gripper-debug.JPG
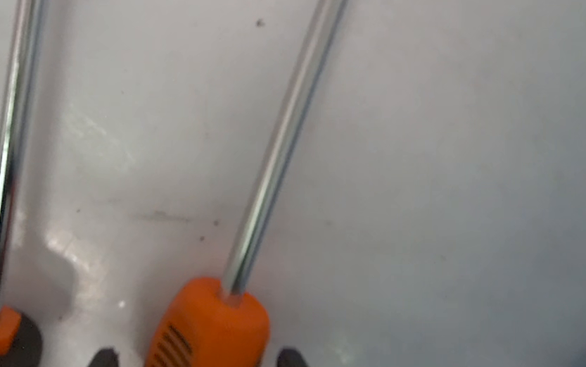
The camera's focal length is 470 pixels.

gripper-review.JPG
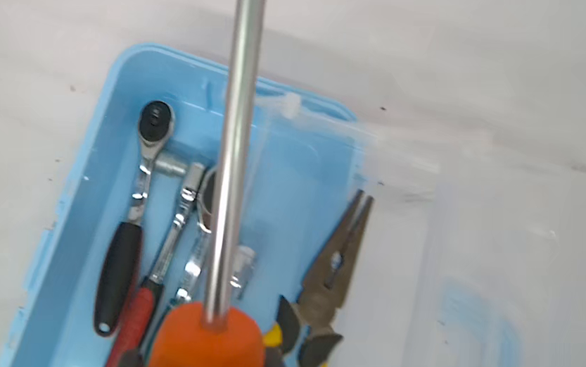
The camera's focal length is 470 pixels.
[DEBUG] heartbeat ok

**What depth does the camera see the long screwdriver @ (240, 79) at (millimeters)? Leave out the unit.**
87

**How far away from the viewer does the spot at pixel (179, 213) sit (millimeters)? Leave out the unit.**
313

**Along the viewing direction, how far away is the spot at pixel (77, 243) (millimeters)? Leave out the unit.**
282

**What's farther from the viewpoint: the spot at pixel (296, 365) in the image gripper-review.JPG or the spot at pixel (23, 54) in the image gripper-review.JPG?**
spot at pixel (23, 54) in the image gripper-review.JPG

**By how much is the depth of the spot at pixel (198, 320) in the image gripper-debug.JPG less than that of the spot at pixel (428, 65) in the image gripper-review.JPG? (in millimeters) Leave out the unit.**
284

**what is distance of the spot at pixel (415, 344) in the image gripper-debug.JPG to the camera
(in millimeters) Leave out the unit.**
116

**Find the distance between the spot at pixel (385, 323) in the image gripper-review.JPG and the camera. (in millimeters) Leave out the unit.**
344

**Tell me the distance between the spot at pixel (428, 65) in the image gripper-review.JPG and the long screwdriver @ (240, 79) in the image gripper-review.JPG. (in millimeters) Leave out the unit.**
312

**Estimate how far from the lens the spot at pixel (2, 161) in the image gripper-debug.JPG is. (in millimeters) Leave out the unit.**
85

